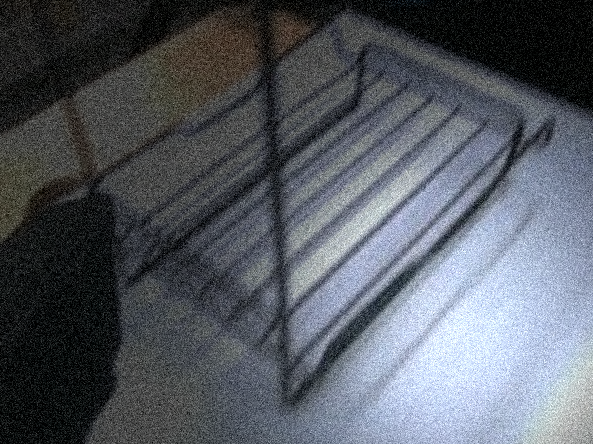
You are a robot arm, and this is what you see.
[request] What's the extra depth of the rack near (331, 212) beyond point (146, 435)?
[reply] 3.7 inches
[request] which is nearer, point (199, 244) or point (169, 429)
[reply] point (169, 429)
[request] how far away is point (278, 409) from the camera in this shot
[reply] 12.3 inches
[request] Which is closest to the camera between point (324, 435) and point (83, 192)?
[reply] point (324, 435)
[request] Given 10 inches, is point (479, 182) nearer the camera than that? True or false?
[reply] false
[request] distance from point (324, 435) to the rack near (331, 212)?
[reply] 5.2 inches
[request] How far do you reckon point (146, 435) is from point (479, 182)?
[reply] 9.1 inches
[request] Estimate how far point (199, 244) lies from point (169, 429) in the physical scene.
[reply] 4.1 inches
